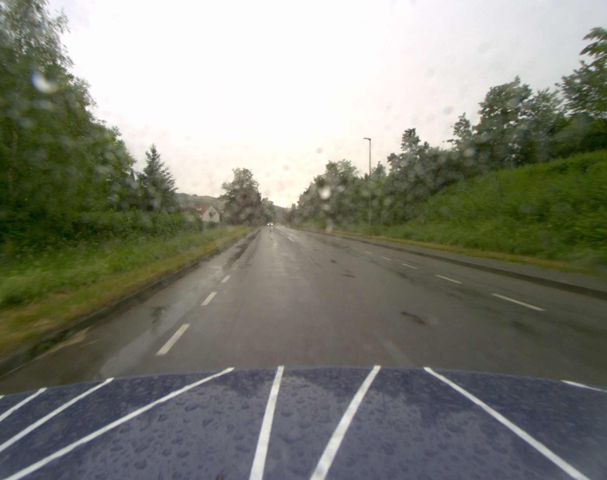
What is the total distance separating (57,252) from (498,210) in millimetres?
18603

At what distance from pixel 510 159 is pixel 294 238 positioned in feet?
63.0

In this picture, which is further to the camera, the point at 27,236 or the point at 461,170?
the point at 461,170

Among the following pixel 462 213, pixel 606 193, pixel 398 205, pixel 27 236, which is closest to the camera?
pixel 27 236

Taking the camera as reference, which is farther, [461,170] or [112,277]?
[461,170]

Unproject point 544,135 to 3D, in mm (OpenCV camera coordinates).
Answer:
(18627, -8190, 23343)

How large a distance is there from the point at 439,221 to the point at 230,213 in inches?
1876

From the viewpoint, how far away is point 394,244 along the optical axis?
664 inches

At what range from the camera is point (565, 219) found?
1029cm

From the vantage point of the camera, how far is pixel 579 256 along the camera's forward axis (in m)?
8.36

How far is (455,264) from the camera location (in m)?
9.46

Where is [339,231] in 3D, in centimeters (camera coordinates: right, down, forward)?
(401, -105, 3332)

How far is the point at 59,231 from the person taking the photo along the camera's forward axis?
31.9 feet

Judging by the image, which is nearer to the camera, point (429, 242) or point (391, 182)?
point (429, 242)

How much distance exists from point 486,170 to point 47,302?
92.0ft

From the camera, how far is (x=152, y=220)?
1645 cm

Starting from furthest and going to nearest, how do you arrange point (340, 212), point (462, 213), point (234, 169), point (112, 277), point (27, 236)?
point (234, 169) > point (340, 212) > point (462, 213) > point (27, 236) > point (112, 277)

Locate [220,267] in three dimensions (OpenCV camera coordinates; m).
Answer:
(-3.05, 1.00, 10.24)

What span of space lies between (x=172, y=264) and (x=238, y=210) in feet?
177

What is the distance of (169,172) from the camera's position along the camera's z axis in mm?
22957

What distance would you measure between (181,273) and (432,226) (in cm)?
1563

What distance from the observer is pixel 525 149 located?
22277 mm

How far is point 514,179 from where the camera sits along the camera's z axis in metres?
17.6
